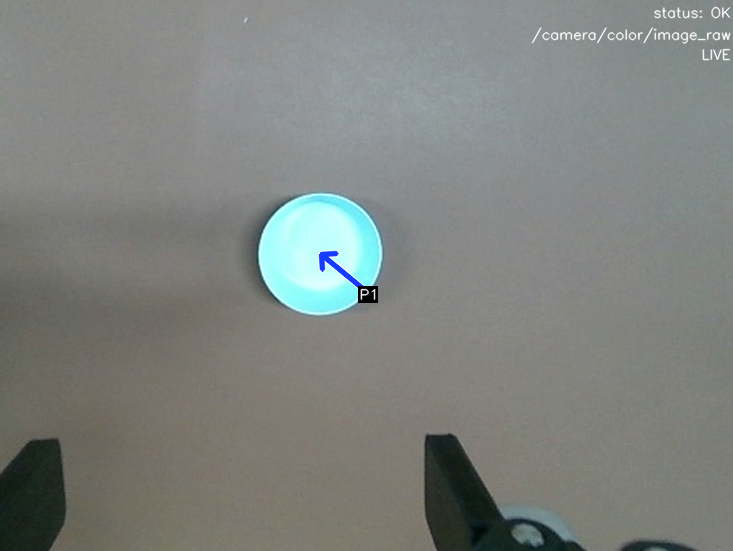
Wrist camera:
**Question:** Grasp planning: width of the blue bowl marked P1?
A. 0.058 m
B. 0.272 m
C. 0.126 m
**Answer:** C. 0.126 m

